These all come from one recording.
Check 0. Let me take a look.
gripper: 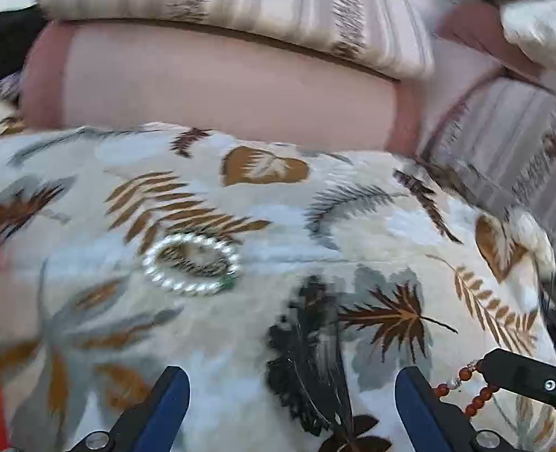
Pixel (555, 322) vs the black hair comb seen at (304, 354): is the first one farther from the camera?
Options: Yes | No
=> Yes
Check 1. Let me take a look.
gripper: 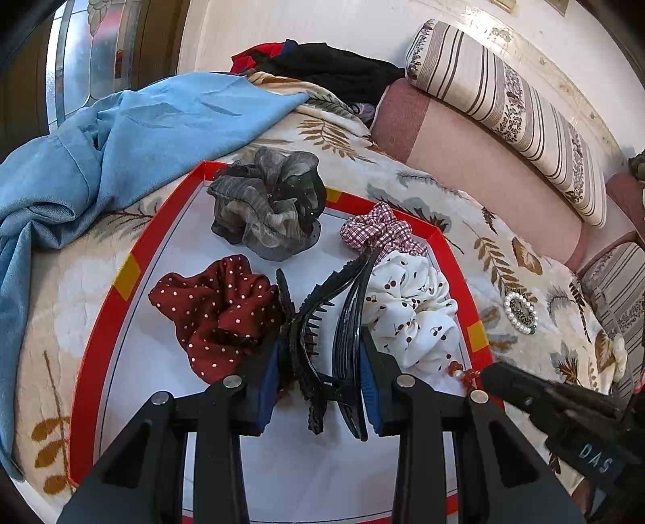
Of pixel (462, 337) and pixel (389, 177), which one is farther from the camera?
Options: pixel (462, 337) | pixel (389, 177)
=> pixel (389, 177)
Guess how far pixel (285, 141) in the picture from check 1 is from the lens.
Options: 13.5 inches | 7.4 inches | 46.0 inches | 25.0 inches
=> 13.5 inches
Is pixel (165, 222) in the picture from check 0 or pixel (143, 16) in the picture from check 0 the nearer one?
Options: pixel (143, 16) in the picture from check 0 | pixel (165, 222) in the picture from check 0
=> pixel (165, 222) in the picture from check 0
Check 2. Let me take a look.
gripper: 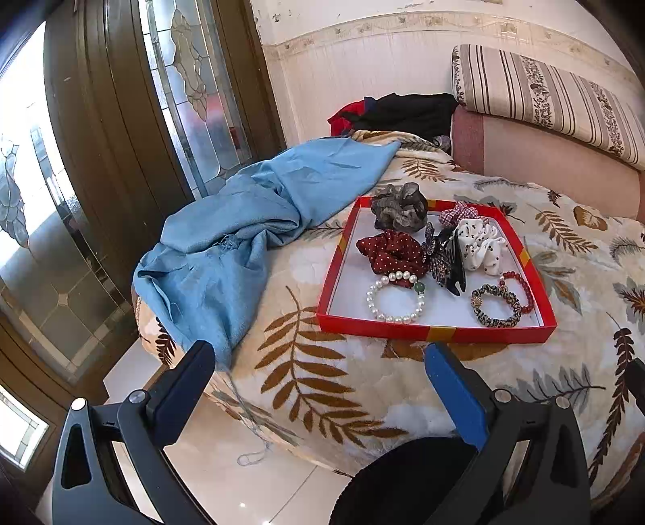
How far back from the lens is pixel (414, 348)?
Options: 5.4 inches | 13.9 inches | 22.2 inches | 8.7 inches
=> 8.7 inches
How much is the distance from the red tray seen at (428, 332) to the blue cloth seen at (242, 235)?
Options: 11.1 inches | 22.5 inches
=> 11.1 inches
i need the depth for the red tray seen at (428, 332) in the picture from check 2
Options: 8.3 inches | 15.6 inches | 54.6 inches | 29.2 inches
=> 8.3 inches
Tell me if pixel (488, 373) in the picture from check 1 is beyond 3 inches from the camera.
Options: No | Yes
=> Yes
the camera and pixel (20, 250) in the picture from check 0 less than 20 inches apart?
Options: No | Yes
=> Yes
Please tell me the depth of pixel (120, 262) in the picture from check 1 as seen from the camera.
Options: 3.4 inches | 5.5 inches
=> 5.5 inches
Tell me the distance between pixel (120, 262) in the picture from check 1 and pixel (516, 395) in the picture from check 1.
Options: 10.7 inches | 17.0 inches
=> 10.7 inches
